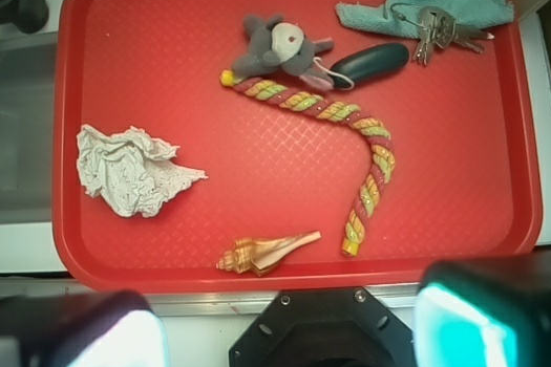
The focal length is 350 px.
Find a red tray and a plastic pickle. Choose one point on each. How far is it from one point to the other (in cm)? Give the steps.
Red tray: at (165, 50), depth ≈ 31.0 cm
Plastic pickle: at (368, 62), depth ≈ 29.5 cm
Gap across the image ≈ 18.2 cm
Depth gap = 31.0 - 29.5 = 1.5 cm
Straight-line distance = sqrt(gap across the image^2 + depth gap^2) = sqrt(18.2^2 + 1.5^2) = 18.3 cm
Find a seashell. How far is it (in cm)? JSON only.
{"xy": [267, 252], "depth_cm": 28.0}
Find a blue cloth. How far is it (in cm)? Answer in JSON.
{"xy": [437, 2], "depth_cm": 30.3}
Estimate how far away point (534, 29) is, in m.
0.317
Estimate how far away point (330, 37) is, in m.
0.309
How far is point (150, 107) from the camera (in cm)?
30.6
